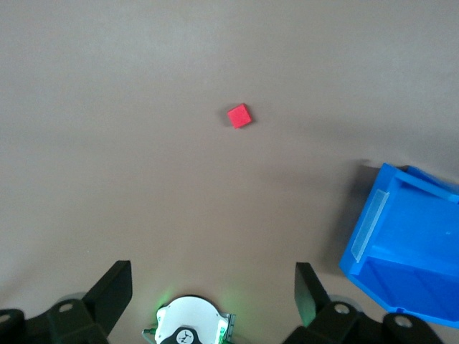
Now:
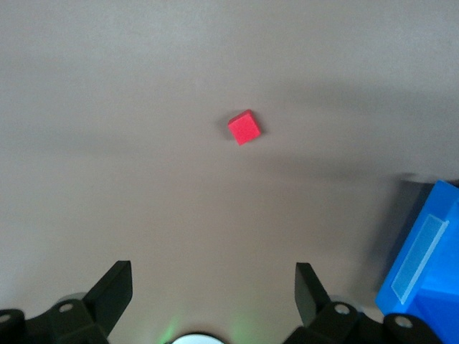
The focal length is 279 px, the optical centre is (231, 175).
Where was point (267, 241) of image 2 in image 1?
[253, 212]
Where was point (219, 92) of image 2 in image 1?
[221, 88]
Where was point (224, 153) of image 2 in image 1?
[223, 136]
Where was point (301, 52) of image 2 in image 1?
[283, 62]
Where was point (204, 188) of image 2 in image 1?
[205, 164]
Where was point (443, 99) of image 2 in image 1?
[386, 102]
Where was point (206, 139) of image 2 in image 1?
[209, 125]
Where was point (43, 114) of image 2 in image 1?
[83, 99]
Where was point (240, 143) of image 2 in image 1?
[236, 129]
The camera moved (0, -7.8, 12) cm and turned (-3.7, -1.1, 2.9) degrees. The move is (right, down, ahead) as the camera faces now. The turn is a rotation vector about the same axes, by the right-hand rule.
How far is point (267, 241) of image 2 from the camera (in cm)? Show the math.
Match in image 1: (253, 212)
Lens distortion: small
With the camera's turn undone = (253, 212) rotated by (3.7, 1.1, -2.9) degrees = (260, 193)
Parallax in y = 193 − 241 = -48 px
Pixels from centre = 193 − 175 = 18 px
Depth = (focal length × move down − pixels from centre × move ahead) / parallax = (279 × (-7.8) − 18 × 12) / (-48) = (-2176.2 − 216) / (-48) = -2392.2 / (-48) = 49.8 cm
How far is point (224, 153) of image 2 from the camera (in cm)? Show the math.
Match in image 1: (223, 136)
Lens distortion: small
With the camera's turn undone = (223, 136) rotated by (3.7, 1.1, -2.9) degrees = (226, 118)
Parallax in y = 118 − 153 = -35 px
Pixels from centre = 118 − 175 = -57 px
Depth = (focal length × move down − pixels from centre × move ahead) / parallax = (279 × (-7.8) − (-57) × 12) / (-35) = (-2176.2 − (-684)) / (-35) = -1492.2 / (-35) = 42.6 cm
